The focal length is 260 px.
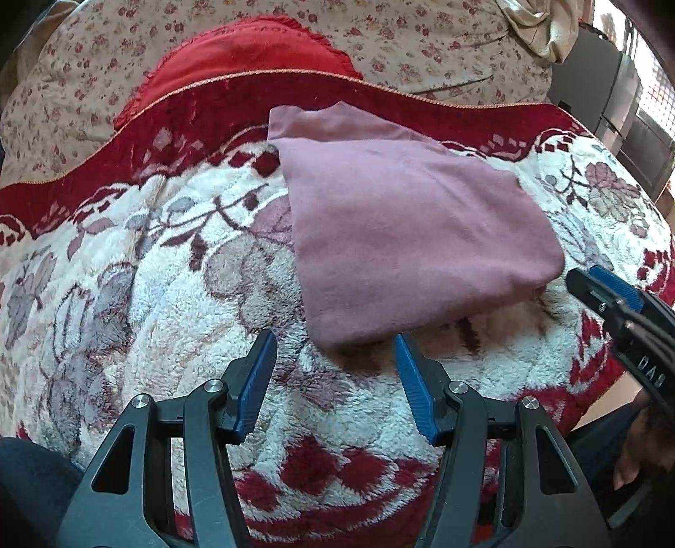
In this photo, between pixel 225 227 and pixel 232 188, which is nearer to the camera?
pixel 225 227

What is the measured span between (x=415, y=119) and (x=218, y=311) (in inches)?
15.44

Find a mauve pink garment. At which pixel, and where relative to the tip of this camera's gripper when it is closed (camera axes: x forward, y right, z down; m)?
(405,224), offset (0.024, 0.044, -0.067)

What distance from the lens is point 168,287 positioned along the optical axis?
154 millimetres

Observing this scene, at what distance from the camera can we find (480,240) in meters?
0.157

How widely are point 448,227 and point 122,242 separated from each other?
0.257m

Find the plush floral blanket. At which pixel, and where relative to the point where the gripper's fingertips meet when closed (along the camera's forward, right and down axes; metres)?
[148, 287], offset (0.022, -0.134, -0.027)

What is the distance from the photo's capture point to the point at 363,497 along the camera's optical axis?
103 mm

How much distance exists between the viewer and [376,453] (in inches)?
4.55

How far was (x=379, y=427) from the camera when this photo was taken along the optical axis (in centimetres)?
12.2

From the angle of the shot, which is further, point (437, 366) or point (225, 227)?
point (225, 227)

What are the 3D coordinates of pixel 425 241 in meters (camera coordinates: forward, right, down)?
(0.152, 0.055, -0.021)

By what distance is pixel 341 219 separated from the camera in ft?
0.502

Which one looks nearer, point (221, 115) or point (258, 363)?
point (258, 363)

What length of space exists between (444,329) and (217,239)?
0.570 feet

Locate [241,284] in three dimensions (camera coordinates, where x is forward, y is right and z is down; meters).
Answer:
(0.161, -0.060, 0.006)

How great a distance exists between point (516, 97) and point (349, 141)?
62.3cm

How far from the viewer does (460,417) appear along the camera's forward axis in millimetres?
62

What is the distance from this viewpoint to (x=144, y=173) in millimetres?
228
